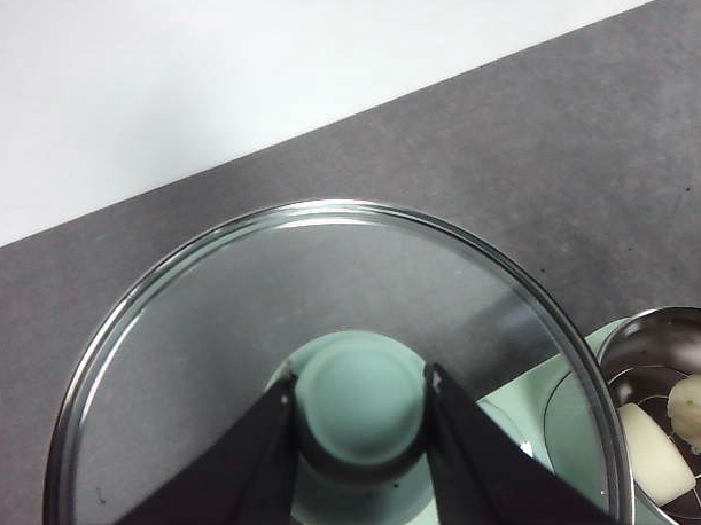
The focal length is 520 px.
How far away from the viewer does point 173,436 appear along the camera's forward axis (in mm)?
432

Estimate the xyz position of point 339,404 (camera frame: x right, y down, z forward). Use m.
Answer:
(-0.002, 0.028, 0.104)

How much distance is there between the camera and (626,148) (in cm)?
63.1

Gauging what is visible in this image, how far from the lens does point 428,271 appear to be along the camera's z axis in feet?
1.69

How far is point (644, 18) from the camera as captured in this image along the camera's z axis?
2.508 feet

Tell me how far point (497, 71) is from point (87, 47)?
1.637 feet

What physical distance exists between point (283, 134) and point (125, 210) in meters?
0.20

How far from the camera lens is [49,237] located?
1.796ft

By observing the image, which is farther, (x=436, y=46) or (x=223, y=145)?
(x=436, y=46)

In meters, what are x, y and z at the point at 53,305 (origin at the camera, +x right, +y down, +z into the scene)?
(-0.284, 0.041, 0.509)

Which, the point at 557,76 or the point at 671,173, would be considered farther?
the point at 557,76

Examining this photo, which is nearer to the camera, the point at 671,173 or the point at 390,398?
the point at 390,398

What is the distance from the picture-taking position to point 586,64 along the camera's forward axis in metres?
0.71

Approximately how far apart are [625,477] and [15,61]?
1.552 ft

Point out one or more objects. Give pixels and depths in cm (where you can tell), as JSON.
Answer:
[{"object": "steamer", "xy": [656, 319], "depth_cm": 36.2}, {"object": "glass lid", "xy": [216, 329]}]

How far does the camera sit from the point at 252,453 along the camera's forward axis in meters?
0.09

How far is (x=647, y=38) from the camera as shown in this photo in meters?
0.74

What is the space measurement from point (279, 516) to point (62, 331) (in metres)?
0.47
